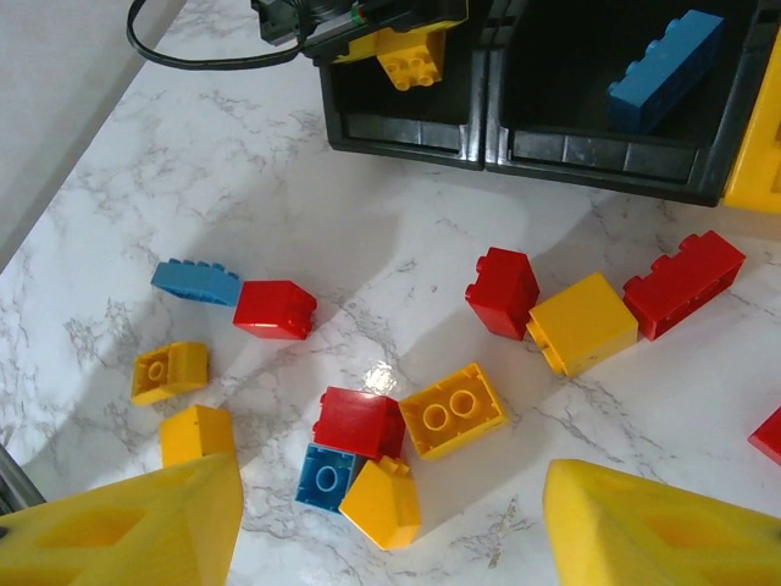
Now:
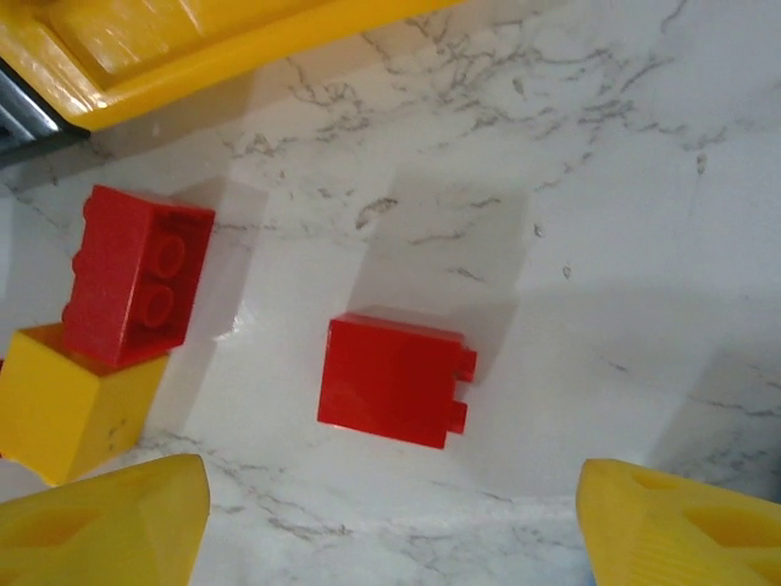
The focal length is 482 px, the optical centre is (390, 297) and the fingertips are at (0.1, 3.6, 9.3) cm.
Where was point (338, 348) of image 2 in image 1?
out of view
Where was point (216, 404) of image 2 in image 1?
[650, 388]
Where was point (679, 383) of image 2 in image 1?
out of view
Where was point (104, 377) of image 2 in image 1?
[638, 326]
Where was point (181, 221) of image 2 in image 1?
[726, 278]
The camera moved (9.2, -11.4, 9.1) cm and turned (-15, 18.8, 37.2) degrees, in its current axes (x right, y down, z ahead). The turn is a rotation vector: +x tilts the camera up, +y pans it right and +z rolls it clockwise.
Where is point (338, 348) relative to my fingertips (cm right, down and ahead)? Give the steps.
Match in image 1: out of view, so can't triangulate
Depth by eye ~ 13.8 cm
Right of the camera = (x - centre x) * depth / focal length = (338 - 390) * 13.8 / 482 = -1.5 cm
Down from the camera = (y - centre y) * depth / focal length = (348 - 297) * 13.8 / 482 = 1.5 cm
From the fingertips = (right, down, depth) - fingertips = (-1.5, 1.5, 13.8) - (0.1, 3.6, 9.3) = (-1.6, -2.1, 4.5) cm
Would the fingertips close on that exact spot? no
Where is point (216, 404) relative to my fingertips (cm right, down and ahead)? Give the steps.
Match in image 1: (650, 388)
Lens distortion: small
Corrected for the turn = (650, 388) rotated by (15, -18.8, -37.2) degrees = (447, 152)
Shift in y = 152 - 404 = -252 px
Pixels from centre = 152 - 297 = -145 px
Depth = (focal length * move down - pixels from centre * move ahead) / shift = (482 * (-11.4) - (-145) * 9.1) / (-252) = (-5494.8 - (-1319.5)) / (-252) = -4175.3 / (-252) = 16.6 cm
Right of the camera = (x - centre x) * depth / focal length = (216 - 390) * 16.6 / 482 = -6.0 cm
Down from the camera = (y - centre y) * depth / focal length = (404 - 297) * 16.6 / 482 = 3.7 cm
From the fingertips = (right, down, depth) - fingertips = (-6.0, 3.7, 16.6) - (0.1, 3.6, 9.3) = (-6.1, 0.1, 7.3) cm
Would the fingertips close on that exact spot? no
